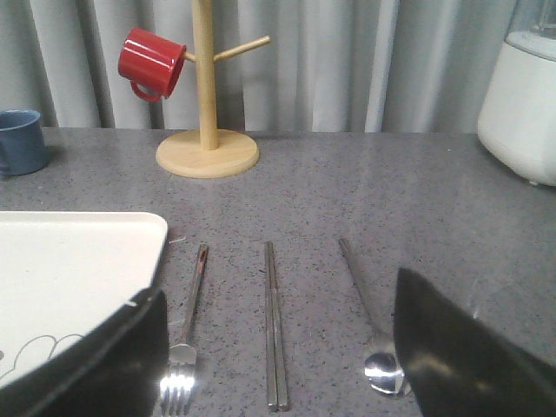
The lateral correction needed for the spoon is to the right.
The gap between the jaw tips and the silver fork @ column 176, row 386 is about 0.228m.
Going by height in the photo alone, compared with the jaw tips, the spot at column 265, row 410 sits lower.
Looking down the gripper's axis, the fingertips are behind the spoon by 0.158m.
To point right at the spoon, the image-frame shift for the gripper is down.
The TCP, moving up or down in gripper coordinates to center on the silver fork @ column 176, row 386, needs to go 0.162m down.
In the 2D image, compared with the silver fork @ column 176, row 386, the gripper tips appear higher.
